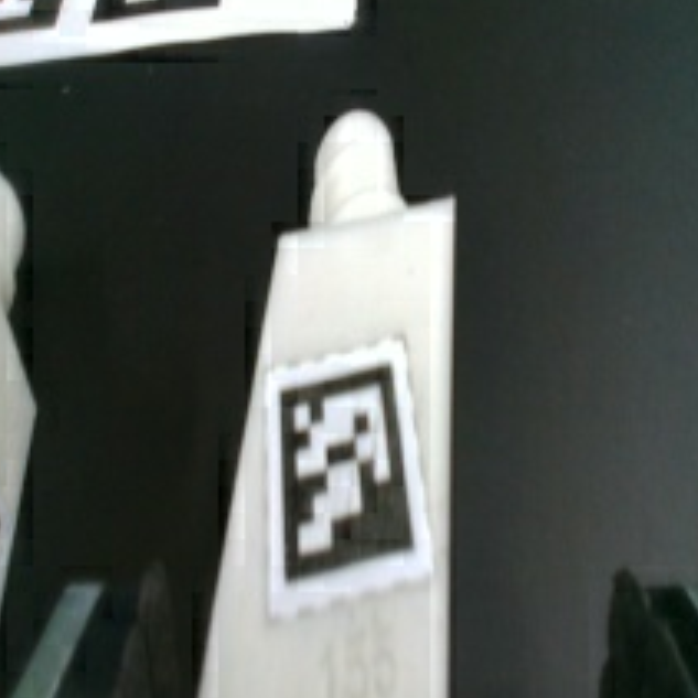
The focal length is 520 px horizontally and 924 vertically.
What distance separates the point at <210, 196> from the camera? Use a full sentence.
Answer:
The point at <210, 196> sits 15.8 centimetres from the camera.
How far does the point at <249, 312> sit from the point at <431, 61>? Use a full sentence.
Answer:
The 3D distance between the point at <431, 61> and the point at <249, 312> comes to 8.0 centimetres.
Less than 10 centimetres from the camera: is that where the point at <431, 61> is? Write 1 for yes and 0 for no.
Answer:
0
